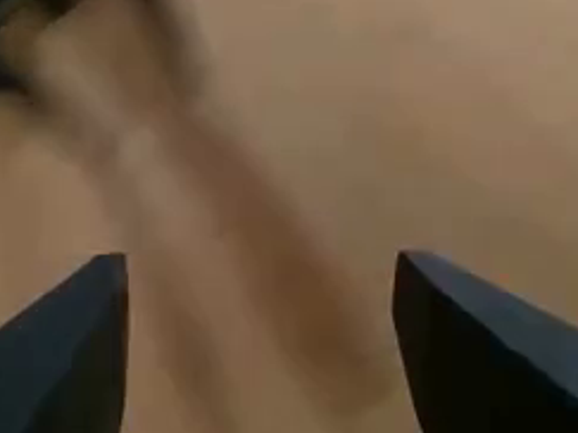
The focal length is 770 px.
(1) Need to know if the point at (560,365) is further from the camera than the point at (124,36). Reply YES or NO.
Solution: NO.
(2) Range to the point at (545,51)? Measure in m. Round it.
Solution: 0.43 m.
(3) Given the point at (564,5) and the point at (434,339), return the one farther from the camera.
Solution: The point at (564,5).
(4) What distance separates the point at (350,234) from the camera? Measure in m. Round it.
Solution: 0.39 m.
